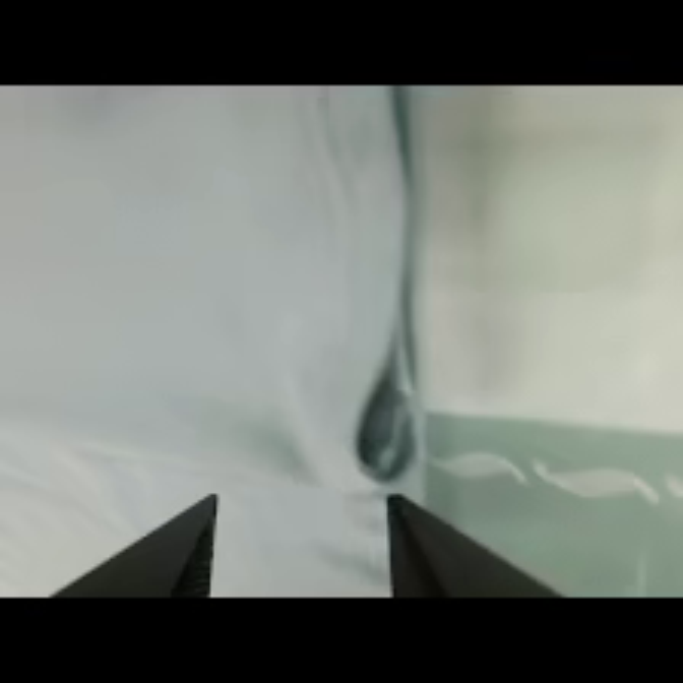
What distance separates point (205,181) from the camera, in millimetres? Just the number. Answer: 211
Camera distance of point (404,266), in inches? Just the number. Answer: 7.7
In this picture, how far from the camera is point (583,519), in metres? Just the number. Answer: 0.217
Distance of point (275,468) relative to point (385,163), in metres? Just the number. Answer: 0.131
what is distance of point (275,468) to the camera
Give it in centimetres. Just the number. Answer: 27.0
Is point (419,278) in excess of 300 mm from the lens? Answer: No
